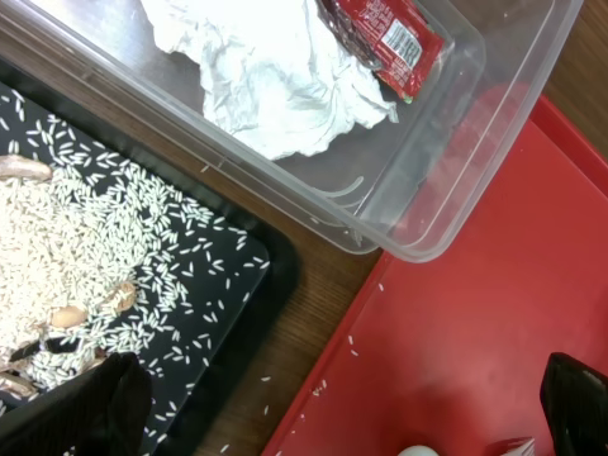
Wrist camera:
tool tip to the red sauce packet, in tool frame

0.030 m right, 0.074 m up, 0.225 m forward

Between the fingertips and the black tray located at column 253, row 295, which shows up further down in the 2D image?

the fingertips

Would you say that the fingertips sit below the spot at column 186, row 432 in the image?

no

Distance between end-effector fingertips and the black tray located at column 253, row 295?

about 0.180 m

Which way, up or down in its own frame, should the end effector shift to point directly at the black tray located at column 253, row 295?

down

